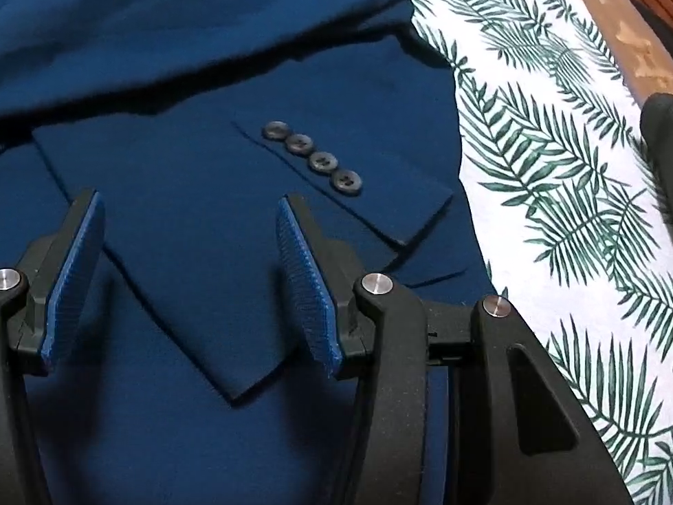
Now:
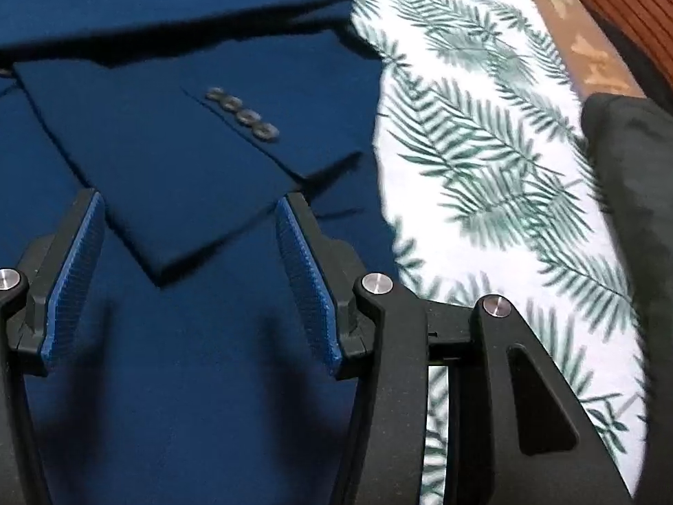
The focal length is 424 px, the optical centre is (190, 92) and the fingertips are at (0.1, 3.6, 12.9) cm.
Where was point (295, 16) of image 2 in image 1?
[355, 22]
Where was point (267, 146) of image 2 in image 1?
[348, 201]
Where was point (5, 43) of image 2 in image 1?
[7, 80]
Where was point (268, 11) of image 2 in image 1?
[326, 17]
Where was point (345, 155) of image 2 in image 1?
[440, 204]
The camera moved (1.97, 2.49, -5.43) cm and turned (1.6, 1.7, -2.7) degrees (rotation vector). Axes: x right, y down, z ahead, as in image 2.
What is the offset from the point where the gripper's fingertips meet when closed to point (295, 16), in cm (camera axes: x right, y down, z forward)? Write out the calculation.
In image 1: (355, 22)
Lens distortion: too large to triangulate
Depth ≈ 31.8 cm
Right of the camera ≈ 8.2 cm
Down from the camera ≈ -5.9 cm
From the fingertips = (right, down, depth) - fingertips = (8.2, -5.9, 31.8) - (0.1, 3.6, 12.9) = (8.1, -9.5, 18.9) cm
Would the fingertips close on that exact spot? no
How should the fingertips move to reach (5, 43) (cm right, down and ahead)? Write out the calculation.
In image 1: (7, 80)
Lens distortion: large, but it has little effect on this depth
Corrected for the turn = (7, 80) rotated by (-1.6, -1.7, 2.7) degrees = (-7, 83)
Disparity in y = 83 - 43 = 40 px
Pixels from centre = 83 - 92 = -9 px
Depth = (focal length * move down - pixels from centre * move ahead) / disparity = (424 * 2.49 - (-9) * (-5.43)) / 40 = (1055.76 - 48.87) / 40 = 1006.89 / 40 = 25.2 cm
Right of the camera ≈ -11.8 cm
Down from the camera ≈ -3.1 cm
From the fingertips = (right, down, depth) - fingertips = (-11.8, -3.1, 25.2) - (0.1, 3.6, 12.9) = (-11.9, -6.7, 12.3) cm
Would the fingertips close on that exact spot? no
